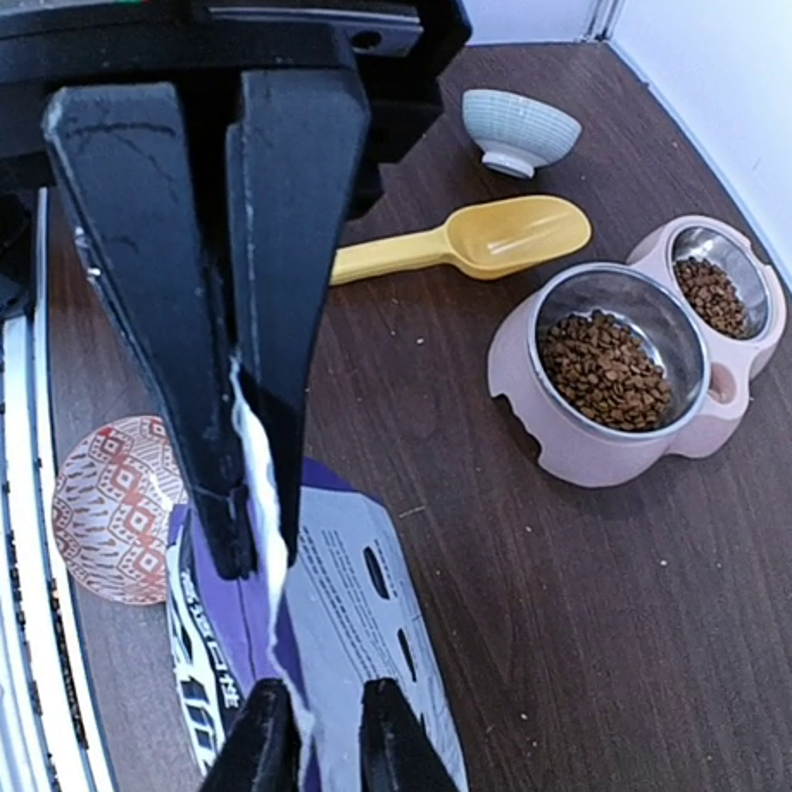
**Question:** fingertips to the pink double feeder at (622,446), forward component along the gripper's pointing direction only?
A) 16.9 inches
B) 9.7 inches
**Answer:** B

**Question:** which way to nudge the arm for the pink double feeder at (622,446), left or right
A) left
B) right
**Answer:** B

